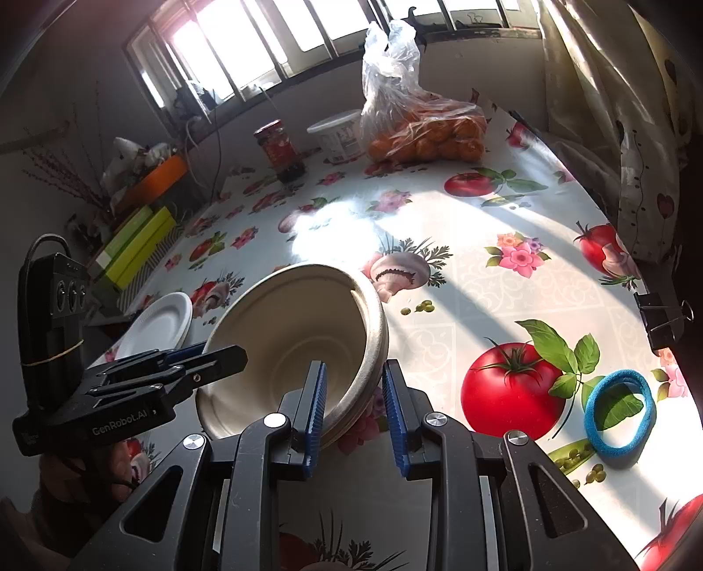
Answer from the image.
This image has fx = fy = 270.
[INFO] proximity winner the spot at x=315, y=455 vs the spot at x=470, y=183: The spot at x=315, y=455
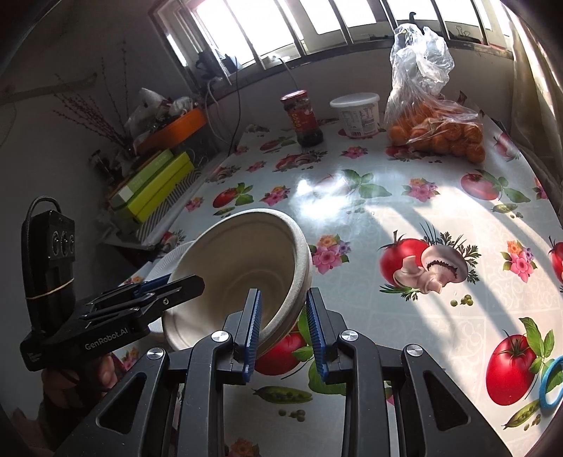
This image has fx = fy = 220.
[INFO] proximity winner the spot at x=282, y=397 vs the spot at x=316, y=273: The spot at x=282, y=397
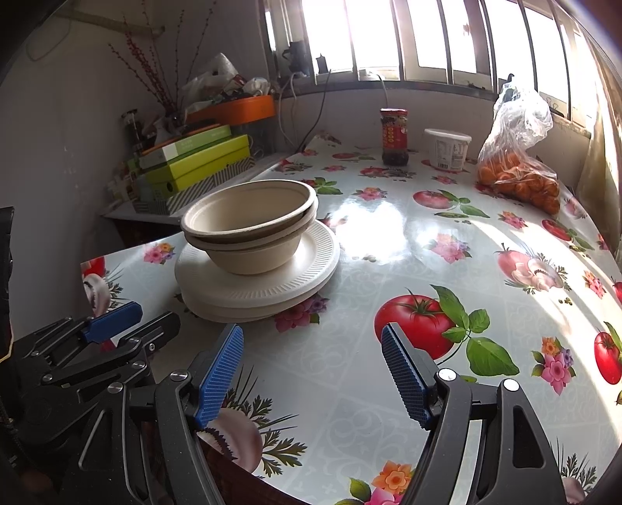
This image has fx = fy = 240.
[INFO] proximity winner the spot at x=452, y=235 vs the spot at x=415, y=432: The spot at x=415, y=432
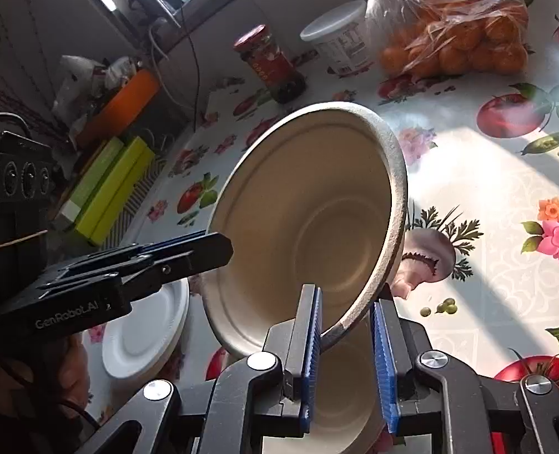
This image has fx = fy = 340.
[INFO] proximity winner the spot at x=359, y=192 vs the spot at x=140, y=95: The spot at x=359, y=192
